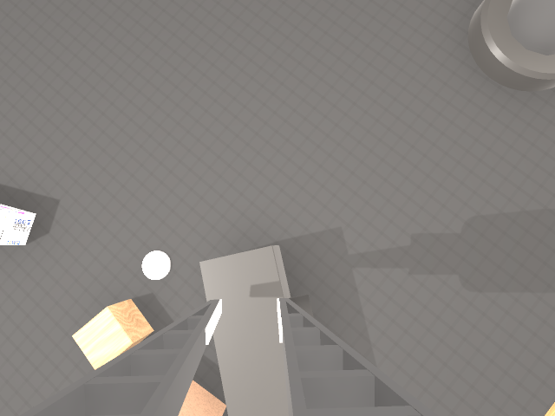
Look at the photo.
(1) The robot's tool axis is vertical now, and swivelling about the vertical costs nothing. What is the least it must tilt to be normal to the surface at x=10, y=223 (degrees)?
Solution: Around 90°.
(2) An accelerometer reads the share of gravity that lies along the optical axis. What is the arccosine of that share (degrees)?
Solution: Around 8°.
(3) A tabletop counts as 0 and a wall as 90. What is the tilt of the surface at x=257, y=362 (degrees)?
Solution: Around 0°.
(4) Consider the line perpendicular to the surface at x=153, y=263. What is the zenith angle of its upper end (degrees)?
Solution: Around 0°.
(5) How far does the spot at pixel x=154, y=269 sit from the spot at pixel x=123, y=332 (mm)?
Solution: Around 49 mm.
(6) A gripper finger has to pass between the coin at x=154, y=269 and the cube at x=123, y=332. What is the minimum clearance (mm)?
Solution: Around 21 mm.
